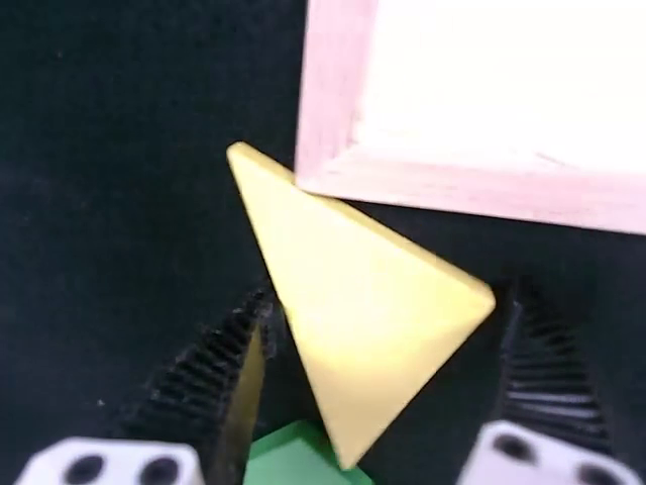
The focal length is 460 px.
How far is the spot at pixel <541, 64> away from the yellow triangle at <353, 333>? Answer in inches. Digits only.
3.0

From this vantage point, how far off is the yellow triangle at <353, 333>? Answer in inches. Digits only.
4.8

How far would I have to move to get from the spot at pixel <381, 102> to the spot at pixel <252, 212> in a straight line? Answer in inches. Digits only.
1.5

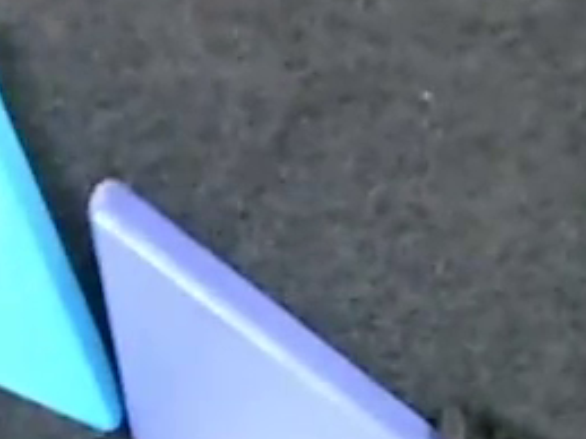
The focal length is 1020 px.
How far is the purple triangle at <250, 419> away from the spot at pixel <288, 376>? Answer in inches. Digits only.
0.3

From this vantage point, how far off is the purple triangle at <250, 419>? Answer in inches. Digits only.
4.5

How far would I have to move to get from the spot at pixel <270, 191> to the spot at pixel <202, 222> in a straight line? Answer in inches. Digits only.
0.3

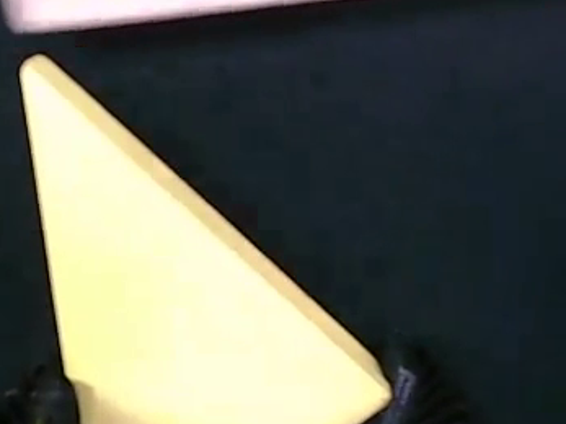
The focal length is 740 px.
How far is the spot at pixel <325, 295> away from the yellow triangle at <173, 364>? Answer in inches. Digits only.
1.1

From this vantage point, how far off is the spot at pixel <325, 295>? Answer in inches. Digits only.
5.0

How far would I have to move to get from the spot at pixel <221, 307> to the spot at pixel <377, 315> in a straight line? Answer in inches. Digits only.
1.2

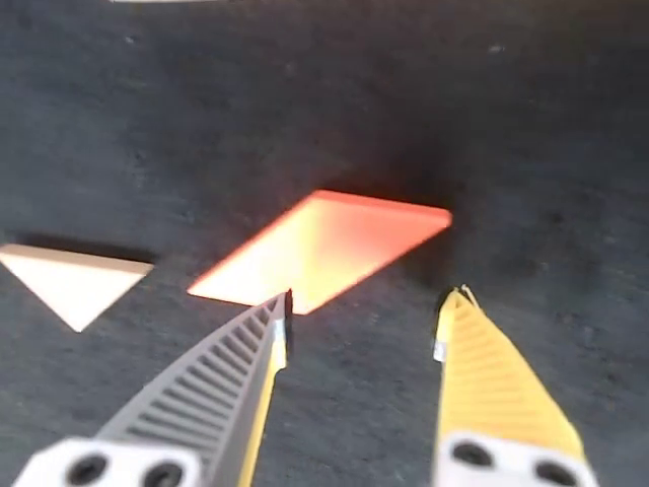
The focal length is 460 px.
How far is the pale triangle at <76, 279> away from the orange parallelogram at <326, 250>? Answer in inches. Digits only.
3.2

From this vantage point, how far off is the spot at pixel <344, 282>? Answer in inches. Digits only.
5.3

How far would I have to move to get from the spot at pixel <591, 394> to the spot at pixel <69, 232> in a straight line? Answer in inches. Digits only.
6.6

